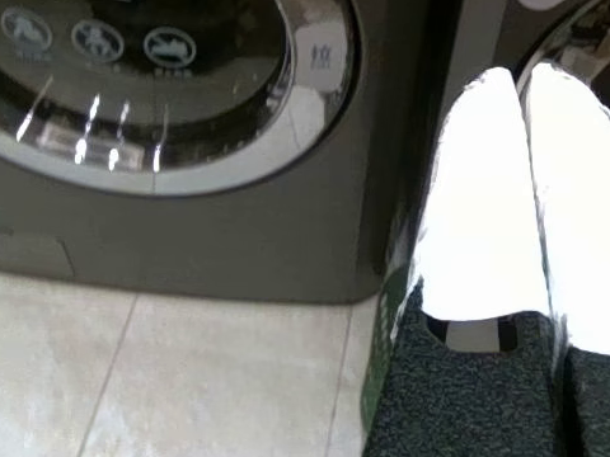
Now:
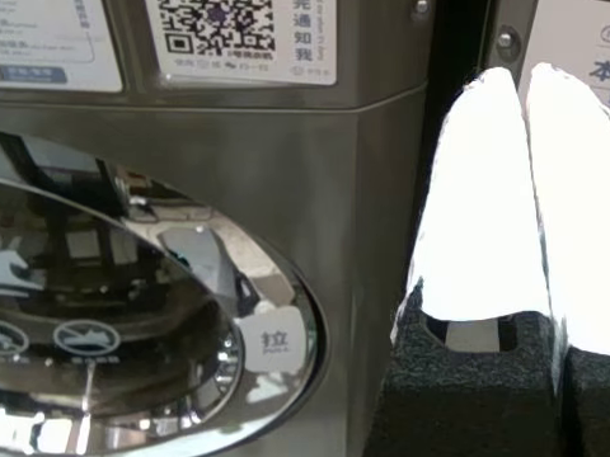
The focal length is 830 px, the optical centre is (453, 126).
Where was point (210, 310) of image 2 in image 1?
[273, 21]
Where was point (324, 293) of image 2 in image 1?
[365, 9]
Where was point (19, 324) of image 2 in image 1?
[119, 27]
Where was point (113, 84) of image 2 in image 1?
out of view
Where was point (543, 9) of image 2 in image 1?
out of view
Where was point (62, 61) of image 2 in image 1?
out of view
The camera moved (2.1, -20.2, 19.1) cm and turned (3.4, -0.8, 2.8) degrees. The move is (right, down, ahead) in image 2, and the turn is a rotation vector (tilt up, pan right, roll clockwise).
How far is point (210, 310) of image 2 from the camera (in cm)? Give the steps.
Same point in image 1: (273, 21)
Lens distortion: small
With the camera's turn undone = (273, 21) rotated by (-3.4, 0.8, -2.8) degrees = (282, 79)
Parallax in y = 79 − 310 = -231 px
Pixels from centre = 79 − 126 = -47 px
Depth = (focal length × move down − pixels from centre × move ahead) / parallax = (830 × (-20.2) − (-47) × 19.1) / (-231) = (-16766 − (-897.7)) / (-231) = -15868.3 / (-231) = 68.7 cm
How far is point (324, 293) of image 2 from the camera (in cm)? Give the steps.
Same point in image 1: (365, 9)
Lens distortion: small
With the camera's turn undone = (365, 9) rotated by (-3.4, 0.8, -2.8) degrees = (373, 63)
Parallax in y = 63 − 293 = -230 px
Pixels from centre = 63 − 126 = -63 px
Depth = (focal length × move down − pixels from centre × move ahead) / parallax = (830 × (-20.2) − (-63) × 19.1) / (-230) = (-16766 − (-1203.3)) / (-230) = -15562.7 / (-230) = 67.7 cm
